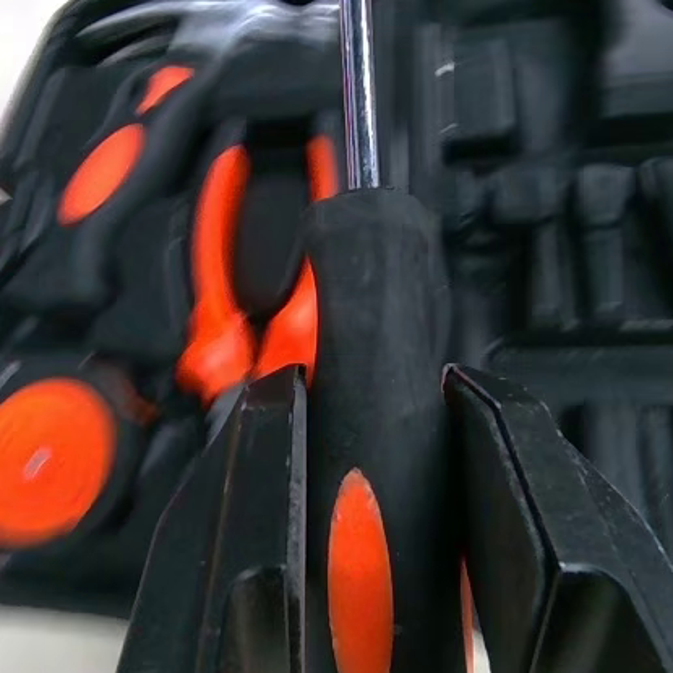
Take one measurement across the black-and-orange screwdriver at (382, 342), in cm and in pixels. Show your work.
Real span ≈ 1.9 cm
Opposite edges: (317, 342), (446, 342)
Span in the image = 446 − 317 = 129 px
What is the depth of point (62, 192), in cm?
21.1
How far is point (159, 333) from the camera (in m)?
0.184
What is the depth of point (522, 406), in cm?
8.0
